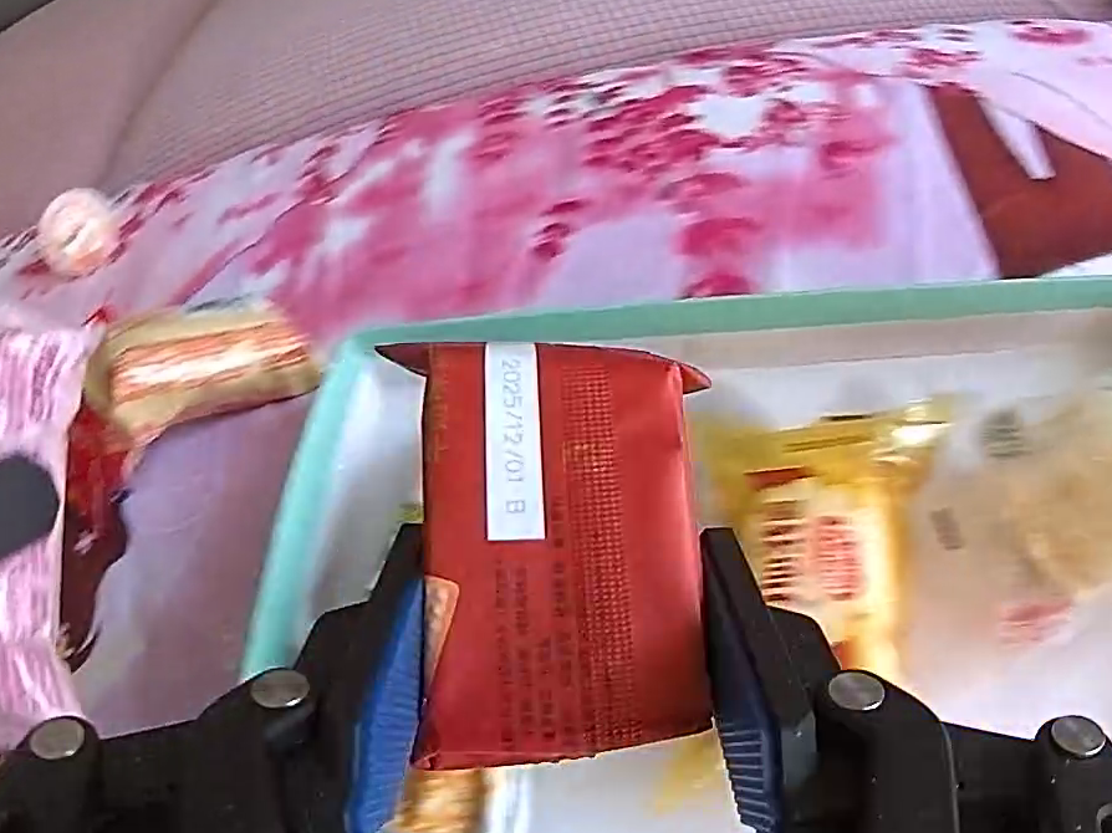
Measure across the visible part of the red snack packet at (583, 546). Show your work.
Real span ≈ 3.8 cm
Endpoints: (426, 558), (695, 538)
Span in pixels = √((695 - 426)² + (558 - 538)²) = 270 px
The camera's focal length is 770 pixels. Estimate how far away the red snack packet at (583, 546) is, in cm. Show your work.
Distance = focal length · real span / span in pixels = 770 · 3.8 / 270 = 10.8 cm
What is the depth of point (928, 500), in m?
0.199
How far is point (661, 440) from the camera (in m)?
0.111
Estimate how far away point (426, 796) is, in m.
0.160
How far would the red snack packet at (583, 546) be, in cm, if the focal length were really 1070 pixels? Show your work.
Distance = focal length · real span / span in pixels = 1070 · 3.8 / 270 = 15.1 cm
